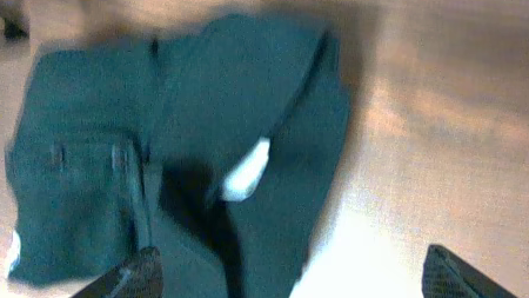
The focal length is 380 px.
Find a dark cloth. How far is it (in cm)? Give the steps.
Location: (148, 112)
Edges: (23, 103), (322, 202)
Apparent size = sqrt((322 - 23)^2 + (202 - 103)^2) = 315 px
True size: about 21.6 cm
Depth = focal length * true size / apparent size = 380 * 21.6 / 315 = 26.1 cm
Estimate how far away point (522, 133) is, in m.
0.219
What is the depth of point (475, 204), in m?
0.223
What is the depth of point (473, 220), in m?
0.223
